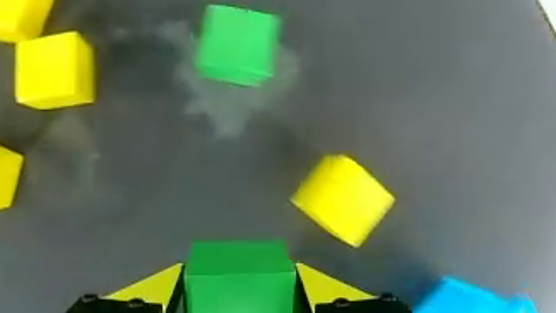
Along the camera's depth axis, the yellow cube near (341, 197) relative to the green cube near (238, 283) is farther.
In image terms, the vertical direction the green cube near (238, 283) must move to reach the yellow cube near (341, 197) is up.
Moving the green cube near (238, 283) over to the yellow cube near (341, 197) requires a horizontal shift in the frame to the right.
